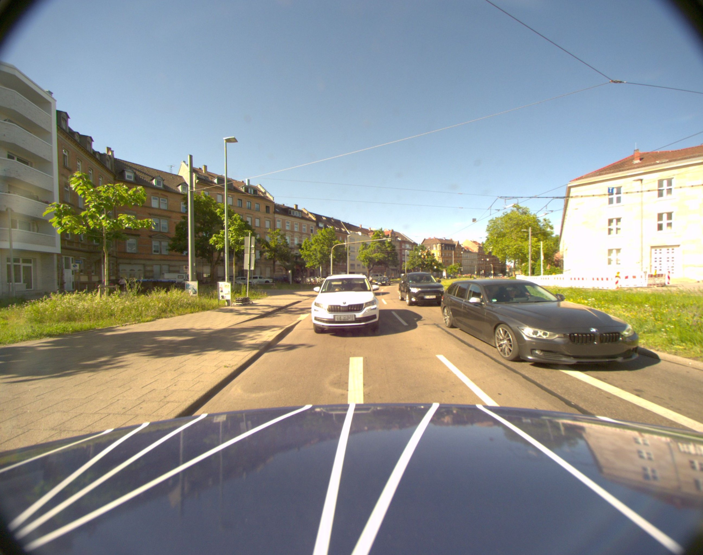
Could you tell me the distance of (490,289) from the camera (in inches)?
224

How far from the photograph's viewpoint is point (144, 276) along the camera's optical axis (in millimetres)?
38227

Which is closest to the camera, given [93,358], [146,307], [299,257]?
[93,358]

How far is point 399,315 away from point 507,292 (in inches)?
212

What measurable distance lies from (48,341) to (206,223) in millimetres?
34281

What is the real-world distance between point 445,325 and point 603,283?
2038cm

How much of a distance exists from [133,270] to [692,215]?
6854cm

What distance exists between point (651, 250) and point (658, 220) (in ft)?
12.3

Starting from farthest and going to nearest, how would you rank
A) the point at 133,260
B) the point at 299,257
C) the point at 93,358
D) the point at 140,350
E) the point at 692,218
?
the point at 299,257 > the point at 133,260 > the point at 692,218 > the point at 140,350 > the point at 93,358

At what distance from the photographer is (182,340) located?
639cm

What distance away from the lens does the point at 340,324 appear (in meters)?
6.04

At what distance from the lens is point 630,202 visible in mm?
27537

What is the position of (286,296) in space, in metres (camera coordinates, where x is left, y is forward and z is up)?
(5.38, 20.05, -1.32)

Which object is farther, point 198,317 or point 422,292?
point 422,292

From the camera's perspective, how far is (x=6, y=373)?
412 cm

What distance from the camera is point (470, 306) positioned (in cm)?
524

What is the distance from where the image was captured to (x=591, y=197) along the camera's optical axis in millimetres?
29481

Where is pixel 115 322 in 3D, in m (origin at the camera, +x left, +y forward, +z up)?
(7.21, 7.49, -1.28)

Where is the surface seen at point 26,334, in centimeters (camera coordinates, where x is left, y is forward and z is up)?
(897, 678, -148)

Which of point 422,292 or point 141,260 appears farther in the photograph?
point 141,260

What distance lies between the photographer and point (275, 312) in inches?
464

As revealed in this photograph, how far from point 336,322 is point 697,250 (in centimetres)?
3980

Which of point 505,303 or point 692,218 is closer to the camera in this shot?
point 505,303
